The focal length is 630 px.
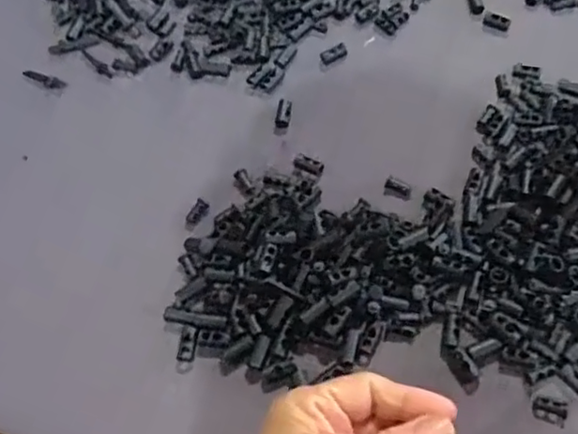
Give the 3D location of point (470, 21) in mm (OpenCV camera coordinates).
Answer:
(131, -141, 449)

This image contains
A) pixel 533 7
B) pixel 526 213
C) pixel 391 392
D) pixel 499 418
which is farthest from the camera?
pixel 533 7

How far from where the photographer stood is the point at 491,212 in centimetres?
36.8

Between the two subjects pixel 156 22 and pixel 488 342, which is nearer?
pixel 488 342

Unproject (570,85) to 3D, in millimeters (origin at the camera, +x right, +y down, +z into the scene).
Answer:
(188, -87, 414)

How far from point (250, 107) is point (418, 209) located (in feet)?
0.444

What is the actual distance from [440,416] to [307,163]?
0.586ft

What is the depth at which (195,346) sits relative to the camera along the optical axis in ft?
1.134

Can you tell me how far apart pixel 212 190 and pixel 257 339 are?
108 millimetres

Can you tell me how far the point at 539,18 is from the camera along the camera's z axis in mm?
444

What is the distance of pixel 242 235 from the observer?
0.369 metres

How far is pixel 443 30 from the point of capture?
1.469 feet

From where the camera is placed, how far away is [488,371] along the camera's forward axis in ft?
1.102

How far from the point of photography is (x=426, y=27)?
45.1 centimetres

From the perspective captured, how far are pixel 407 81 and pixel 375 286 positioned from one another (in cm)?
16.3

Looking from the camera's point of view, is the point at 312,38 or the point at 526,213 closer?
the point at 526,213

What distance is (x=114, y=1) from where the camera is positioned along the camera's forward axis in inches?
18.94

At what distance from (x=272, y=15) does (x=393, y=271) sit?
8.64 inches

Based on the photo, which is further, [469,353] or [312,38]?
[312,38]

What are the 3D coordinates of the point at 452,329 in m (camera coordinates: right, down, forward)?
(0.088, 0.060, 0.336)

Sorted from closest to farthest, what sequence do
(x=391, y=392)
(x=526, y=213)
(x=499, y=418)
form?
(x=391, y=392) → (x=499, y=418) → (x=526, y=213)

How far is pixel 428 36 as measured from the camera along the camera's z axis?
0.447 meters

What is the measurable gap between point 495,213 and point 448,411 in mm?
137
